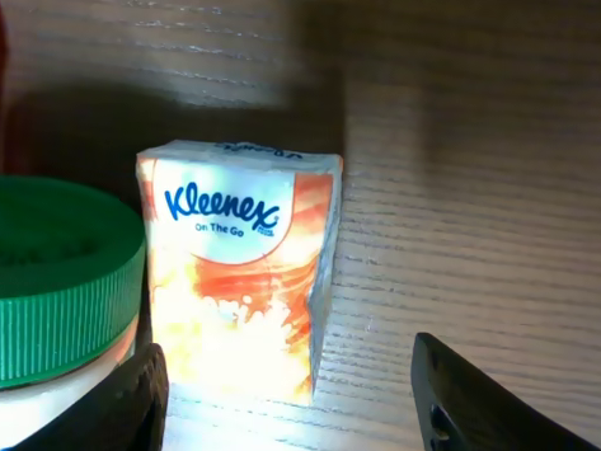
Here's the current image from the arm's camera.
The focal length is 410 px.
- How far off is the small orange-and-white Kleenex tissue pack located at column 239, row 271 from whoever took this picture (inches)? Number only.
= 4.2
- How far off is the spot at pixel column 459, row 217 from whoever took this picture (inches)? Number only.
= 5.2
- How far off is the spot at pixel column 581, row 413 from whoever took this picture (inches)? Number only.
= 6.4
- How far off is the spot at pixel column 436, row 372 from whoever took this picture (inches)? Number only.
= 3.0
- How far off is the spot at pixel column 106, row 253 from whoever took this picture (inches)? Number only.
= 4.0
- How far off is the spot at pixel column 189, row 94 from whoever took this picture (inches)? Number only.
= 4.7
